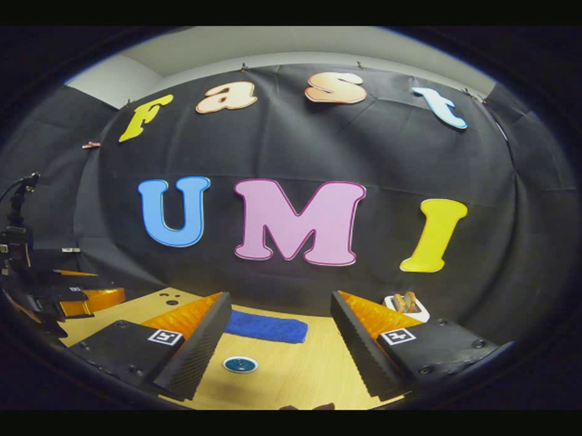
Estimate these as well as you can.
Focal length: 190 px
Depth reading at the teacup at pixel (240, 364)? 34.3 cm.
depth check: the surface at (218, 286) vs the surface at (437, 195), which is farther The surface at (218, 286).
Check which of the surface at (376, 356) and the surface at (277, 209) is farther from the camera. The surface at (277, 209).
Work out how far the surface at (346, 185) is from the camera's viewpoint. 49.6 cm.
